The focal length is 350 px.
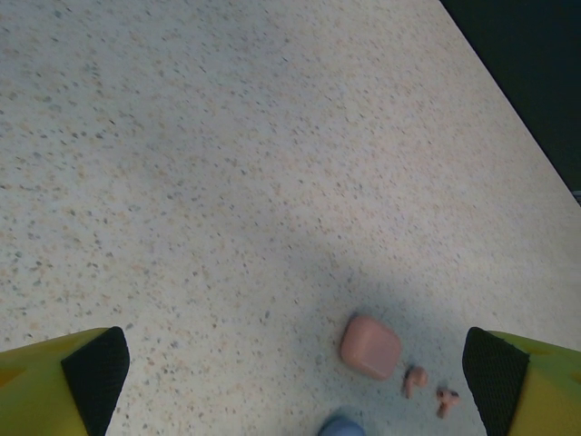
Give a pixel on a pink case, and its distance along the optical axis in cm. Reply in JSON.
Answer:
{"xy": [369, 346], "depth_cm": 29.1}

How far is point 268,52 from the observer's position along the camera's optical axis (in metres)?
0.274

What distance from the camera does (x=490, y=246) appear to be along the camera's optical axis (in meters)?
0.447

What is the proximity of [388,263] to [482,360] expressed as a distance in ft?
0.839

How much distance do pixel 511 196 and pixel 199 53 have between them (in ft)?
1.475

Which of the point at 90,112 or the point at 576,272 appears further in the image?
the point at 576,272

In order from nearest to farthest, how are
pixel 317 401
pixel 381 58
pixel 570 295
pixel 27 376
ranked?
pixel 27 376 → pixel 317 401 → pixel 381 58 → pixel 570 295

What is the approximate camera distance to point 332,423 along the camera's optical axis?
0.929 ft

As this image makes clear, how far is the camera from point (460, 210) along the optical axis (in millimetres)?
413

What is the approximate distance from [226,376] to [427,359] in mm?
226

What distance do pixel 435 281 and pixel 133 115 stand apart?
1.072 feet

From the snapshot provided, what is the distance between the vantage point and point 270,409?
25.9 cm

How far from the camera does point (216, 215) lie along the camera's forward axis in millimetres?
243

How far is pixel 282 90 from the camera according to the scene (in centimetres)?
28.0

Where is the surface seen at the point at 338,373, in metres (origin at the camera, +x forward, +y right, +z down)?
(0.296, 0.040, 0.132)

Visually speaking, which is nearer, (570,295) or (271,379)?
(271,379)

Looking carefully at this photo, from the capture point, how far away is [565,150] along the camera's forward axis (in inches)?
21.13

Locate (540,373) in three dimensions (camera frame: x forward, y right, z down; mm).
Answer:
(66, 47, 30)
